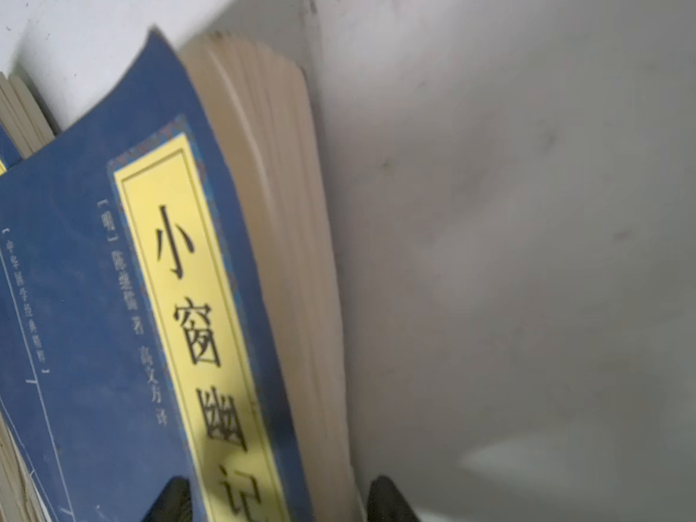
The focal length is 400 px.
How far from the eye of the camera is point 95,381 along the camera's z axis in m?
0.114

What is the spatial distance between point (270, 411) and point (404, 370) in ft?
0.117

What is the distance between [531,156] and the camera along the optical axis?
0.273 feet

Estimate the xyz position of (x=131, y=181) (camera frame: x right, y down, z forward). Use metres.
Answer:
(-0.050, -0.017, 0.084)

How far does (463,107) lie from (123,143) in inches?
2.87

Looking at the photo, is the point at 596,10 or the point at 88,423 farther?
the point at 88,423

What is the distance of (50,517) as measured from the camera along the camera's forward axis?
0.164 m

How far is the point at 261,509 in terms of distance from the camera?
3.37 inches

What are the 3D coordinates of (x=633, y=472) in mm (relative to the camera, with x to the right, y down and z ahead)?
(52, 37, 85)

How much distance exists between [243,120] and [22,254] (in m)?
0.113

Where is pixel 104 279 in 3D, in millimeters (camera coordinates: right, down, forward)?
(-67, 5, 99)

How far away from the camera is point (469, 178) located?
0.287 feet

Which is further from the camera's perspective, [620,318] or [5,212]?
[5,212]

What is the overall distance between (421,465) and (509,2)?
0.094m

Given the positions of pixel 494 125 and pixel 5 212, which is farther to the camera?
pixel 5 212

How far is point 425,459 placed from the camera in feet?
0.330

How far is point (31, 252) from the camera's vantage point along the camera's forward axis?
0.395ft

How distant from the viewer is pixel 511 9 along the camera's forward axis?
0.266ft

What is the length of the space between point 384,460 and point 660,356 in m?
0.061

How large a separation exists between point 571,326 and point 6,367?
212 mm

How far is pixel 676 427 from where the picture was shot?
0.082 m
